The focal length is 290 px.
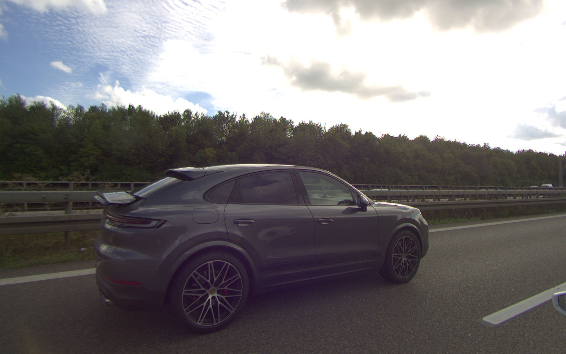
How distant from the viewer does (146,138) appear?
2098 inches

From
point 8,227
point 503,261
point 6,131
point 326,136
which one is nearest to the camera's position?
point 8,227

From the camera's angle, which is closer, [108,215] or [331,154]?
[108,215]

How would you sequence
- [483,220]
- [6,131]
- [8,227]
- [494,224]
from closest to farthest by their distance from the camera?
1. [8,227]
2. [494,224]
3. [483,220]
4. [6,131]

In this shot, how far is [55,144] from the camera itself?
5022 cm

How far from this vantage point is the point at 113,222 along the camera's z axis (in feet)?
7.99

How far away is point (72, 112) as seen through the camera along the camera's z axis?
59754 mm

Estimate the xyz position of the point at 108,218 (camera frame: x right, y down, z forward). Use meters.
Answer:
(-1.49, 0.32, 2.45)

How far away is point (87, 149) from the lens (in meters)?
50.7

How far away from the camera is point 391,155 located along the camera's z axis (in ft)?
257

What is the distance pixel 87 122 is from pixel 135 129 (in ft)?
39.5

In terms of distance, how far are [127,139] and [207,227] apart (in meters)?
57.6

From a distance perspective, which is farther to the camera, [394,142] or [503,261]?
[394,142]

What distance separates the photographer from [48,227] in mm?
2175

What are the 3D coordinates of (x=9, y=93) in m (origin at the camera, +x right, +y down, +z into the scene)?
(-54.72, -16.30, 57.64)

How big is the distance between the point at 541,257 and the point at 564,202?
1908 centimetres

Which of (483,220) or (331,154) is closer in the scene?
(483,220)

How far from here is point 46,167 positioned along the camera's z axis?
49905 millimetres

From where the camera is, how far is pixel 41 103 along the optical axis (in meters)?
59.6

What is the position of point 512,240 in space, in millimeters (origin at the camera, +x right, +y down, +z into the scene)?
(5703, 1487, 7290)

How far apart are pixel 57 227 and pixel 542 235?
10855 mm

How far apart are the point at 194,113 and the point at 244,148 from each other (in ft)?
56.8

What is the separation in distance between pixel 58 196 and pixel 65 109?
175 feet
